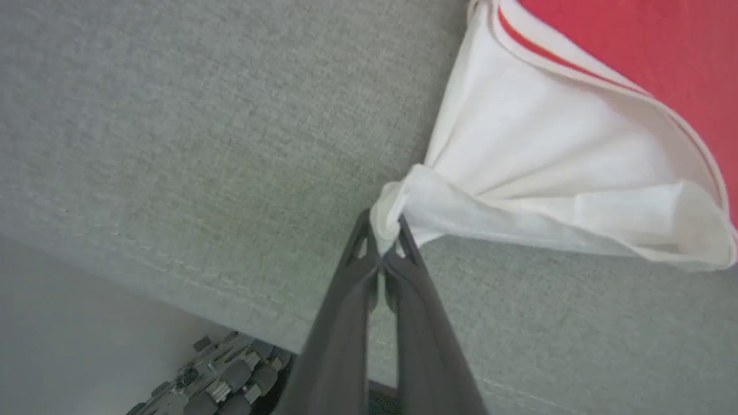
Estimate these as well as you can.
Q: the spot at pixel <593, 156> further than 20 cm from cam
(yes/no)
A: No.
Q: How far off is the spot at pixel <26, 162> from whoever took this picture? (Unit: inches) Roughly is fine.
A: Around 4 in.
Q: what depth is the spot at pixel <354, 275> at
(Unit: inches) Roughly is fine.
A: Somewhere near 3 in.
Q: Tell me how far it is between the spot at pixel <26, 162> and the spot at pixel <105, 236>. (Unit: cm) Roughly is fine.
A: ~4 cm
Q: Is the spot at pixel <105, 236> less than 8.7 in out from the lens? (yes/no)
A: Yes.
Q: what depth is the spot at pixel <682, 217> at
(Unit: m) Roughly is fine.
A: I'd estimate 0.12 m.
